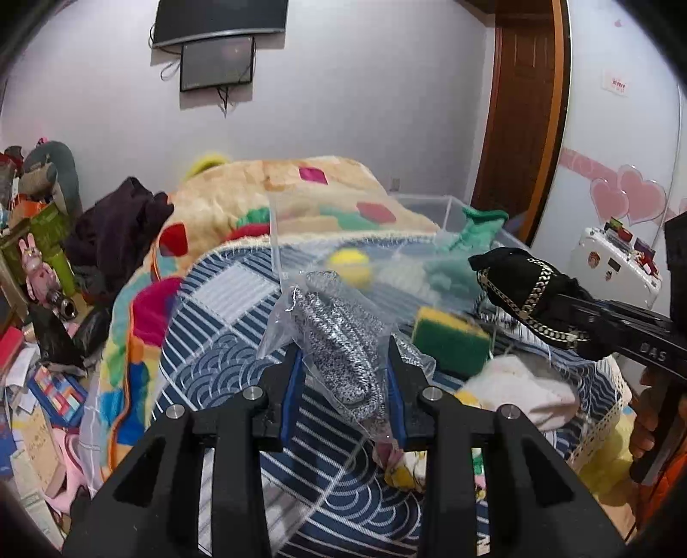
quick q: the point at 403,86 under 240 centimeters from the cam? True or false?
True.
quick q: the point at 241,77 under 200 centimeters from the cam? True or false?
True.
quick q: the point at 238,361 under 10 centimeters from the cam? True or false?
False.
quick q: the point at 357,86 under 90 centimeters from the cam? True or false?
False.
